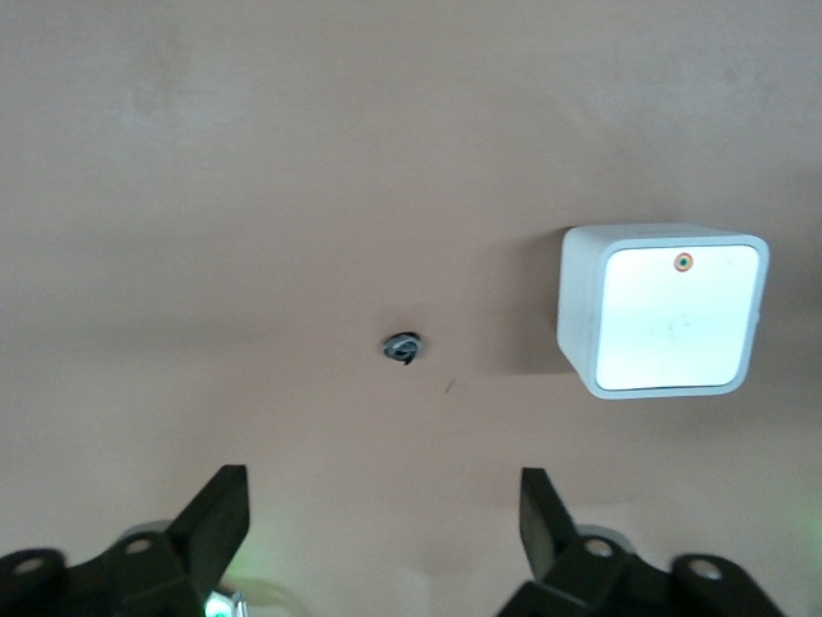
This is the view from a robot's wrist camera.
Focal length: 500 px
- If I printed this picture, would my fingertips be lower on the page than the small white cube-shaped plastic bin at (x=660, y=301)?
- yes
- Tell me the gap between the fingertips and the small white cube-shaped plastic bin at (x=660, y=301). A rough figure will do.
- 14 inches
